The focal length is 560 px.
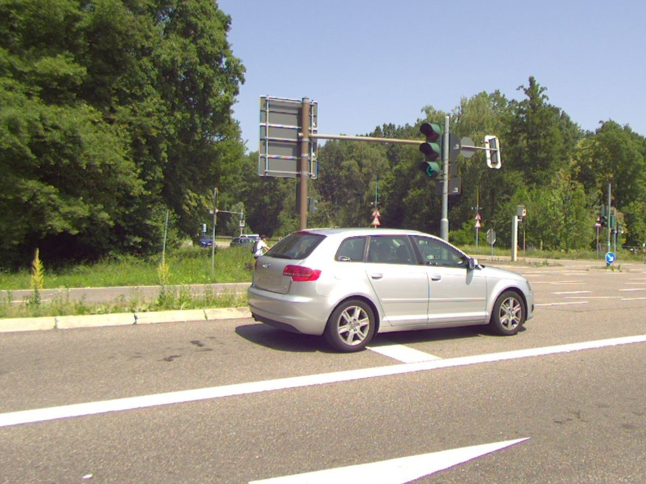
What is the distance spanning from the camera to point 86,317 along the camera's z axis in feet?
25.1

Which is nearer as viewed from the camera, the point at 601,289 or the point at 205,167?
the point at 601,289

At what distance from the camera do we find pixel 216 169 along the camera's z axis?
3531 cm

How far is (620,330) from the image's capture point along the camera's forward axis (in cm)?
791

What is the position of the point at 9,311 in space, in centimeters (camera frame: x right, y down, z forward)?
(-416, 88, 759)

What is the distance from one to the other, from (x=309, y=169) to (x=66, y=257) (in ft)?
43.6

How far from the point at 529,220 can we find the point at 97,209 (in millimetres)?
46659

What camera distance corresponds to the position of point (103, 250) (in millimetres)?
27073

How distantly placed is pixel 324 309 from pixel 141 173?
74.6 ft

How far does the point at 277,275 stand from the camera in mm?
6183

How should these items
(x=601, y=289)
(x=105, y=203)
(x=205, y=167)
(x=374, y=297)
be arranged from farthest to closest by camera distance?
(x=205, y=167)
(x=105, y=203)
(x=601, y=289)
(x=374, y=297)

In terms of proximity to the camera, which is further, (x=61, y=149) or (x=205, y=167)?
(x=205, y=167)

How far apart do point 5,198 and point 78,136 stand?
417cm

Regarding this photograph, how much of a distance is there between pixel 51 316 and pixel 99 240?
20429 millimetres

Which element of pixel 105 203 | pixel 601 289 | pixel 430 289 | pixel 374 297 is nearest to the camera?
pixel 374 297

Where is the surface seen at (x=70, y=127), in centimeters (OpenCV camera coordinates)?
(-895, -391, 1993)

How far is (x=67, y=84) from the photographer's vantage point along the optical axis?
24169 mm

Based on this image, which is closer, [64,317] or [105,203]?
[64,317]

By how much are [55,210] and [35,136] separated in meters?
2.66

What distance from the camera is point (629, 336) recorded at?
24.4 ft

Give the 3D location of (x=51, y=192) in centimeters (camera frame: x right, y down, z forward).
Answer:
(-973, -173, 2027)

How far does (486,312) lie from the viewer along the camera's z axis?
761 centimetres

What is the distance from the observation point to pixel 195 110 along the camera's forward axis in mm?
29605
